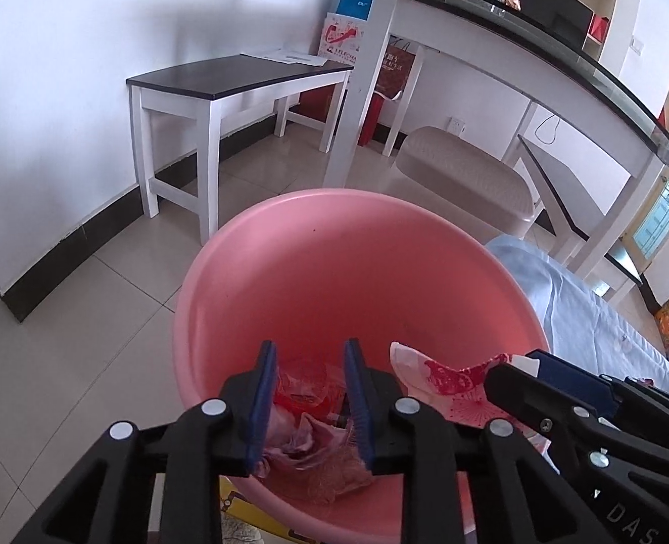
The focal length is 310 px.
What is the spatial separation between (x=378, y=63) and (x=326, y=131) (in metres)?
0.97

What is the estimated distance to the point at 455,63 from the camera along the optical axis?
128.0 cm

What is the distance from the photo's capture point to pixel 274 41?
1057 mm

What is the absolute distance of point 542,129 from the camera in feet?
3.99

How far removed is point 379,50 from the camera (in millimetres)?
441

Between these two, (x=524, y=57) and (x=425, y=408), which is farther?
(x=524, y=57)

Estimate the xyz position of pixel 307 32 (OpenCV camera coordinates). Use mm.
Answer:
(-109, -1206, 1225)

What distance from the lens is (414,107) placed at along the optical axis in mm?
1534

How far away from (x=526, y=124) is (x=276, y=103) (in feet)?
4.11

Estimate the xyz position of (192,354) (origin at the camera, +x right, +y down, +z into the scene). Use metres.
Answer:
(-0.060, 0.035, 0.119)

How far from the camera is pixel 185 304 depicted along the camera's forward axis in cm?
12.8

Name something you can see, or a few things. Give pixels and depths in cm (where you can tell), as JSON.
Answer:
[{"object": "pink basin", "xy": [315, 241], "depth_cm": 23.5}, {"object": "glass-topped white table", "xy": [492, 4]}, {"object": "floor", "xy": [62, 312], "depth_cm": 56.7}]

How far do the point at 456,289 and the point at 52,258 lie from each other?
0.89 meters

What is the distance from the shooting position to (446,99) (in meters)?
1.44

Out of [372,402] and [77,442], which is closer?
[372,402]

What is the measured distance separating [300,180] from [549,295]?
44.61 inches

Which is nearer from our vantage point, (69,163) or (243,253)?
(243,253)

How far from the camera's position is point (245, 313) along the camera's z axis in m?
0.21
